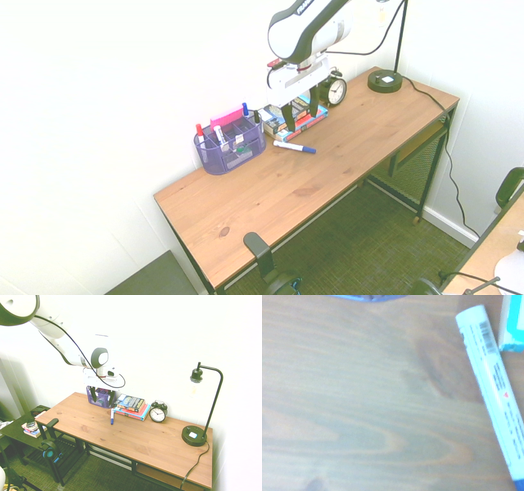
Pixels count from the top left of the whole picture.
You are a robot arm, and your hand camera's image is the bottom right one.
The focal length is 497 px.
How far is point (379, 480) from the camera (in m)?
0.291
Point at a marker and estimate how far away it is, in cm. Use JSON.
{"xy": [509, 424], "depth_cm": 27.1}
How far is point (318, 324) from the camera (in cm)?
29.3
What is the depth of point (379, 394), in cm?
29.2
